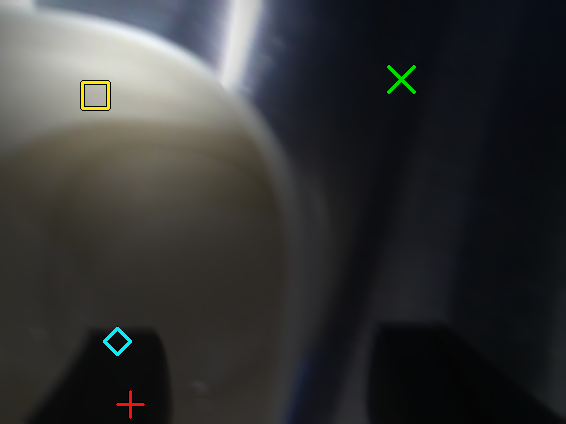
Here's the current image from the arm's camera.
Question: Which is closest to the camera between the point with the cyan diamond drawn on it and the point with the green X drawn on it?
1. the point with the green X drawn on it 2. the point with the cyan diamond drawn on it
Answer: 2

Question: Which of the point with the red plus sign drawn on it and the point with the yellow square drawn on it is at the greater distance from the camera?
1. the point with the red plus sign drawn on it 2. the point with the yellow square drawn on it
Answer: 2

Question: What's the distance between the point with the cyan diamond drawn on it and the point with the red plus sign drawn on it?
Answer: 18 mm.

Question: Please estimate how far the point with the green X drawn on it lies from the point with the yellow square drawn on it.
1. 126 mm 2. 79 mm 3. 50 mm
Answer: 1

